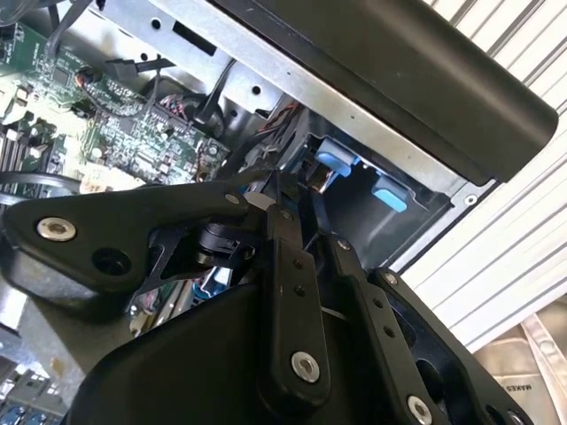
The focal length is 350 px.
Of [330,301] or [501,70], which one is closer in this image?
[330,301]

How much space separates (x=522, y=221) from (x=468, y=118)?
0.27m

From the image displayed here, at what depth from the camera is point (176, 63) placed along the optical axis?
191 mm

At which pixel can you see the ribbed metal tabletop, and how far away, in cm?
(518, 249), 35.2 cm

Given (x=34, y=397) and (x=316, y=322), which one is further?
(x=34, y=397)

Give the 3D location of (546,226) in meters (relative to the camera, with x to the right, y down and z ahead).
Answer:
(0.255, 0.014, 0.336)

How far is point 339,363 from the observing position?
0.08m

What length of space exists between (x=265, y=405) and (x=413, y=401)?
28mm

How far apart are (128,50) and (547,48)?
1.051ft

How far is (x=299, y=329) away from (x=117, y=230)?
0.04 metres

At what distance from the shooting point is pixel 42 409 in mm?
333

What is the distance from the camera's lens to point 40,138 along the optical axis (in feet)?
0.99

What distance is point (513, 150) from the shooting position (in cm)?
13.1

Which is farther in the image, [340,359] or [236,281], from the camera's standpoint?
[236,281]

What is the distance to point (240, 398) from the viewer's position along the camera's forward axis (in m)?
0.06

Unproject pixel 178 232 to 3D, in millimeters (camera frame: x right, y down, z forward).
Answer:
(-27, 5, 93)

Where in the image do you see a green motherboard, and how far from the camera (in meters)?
[116, 116], 0.290 meters

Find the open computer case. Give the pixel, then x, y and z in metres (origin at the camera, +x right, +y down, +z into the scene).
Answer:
(425, 80), at (0.050, -0.046, 0.122)

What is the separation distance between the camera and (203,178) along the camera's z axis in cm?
31.3

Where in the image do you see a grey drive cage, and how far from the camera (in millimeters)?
(354, 213), 231 millimeters

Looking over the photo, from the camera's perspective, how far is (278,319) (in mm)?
71
